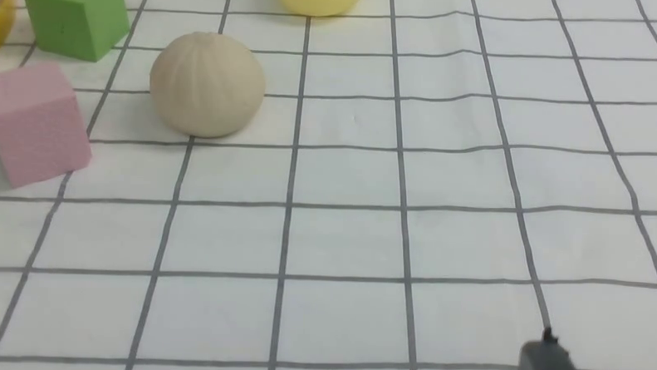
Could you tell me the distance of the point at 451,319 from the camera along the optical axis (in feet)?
0.889

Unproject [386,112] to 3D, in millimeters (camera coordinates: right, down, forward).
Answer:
(28, -35, 367)

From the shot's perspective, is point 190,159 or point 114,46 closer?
point 190,159

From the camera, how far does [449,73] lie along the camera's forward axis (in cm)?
39.3

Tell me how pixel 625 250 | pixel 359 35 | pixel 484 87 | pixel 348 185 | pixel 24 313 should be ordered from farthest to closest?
pixel 359 35, pixel 484 87, pixel 348 185, pixel 625 250, pixel 24 313

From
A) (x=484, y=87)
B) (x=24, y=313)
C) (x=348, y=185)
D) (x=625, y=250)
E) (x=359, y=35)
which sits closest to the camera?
(x=24, y=313)

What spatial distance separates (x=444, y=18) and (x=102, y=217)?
0.753 feet

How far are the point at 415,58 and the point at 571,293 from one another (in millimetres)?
170

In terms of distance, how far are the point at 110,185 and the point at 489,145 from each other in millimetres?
170

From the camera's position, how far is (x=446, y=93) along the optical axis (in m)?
0.379

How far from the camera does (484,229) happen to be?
12.04 inches

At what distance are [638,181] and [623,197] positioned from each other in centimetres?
1.4

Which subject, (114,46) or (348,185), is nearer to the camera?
(348,185)

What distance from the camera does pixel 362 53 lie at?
407 millimetres

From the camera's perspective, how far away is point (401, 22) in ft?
1.418

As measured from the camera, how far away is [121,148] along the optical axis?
34.6cm

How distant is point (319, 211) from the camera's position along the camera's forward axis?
0.314 meters

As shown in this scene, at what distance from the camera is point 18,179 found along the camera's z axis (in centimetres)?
32.2

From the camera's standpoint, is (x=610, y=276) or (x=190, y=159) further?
(x=190, y=159)

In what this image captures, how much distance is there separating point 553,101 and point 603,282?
0.118 metres

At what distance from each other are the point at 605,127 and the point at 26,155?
0.854 feet

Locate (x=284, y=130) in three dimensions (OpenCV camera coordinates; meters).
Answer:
(-0.021, -0.025, 0.356)

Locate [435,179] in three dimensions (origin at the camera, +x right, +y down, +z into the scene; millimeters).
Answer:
(47, -3, 330)
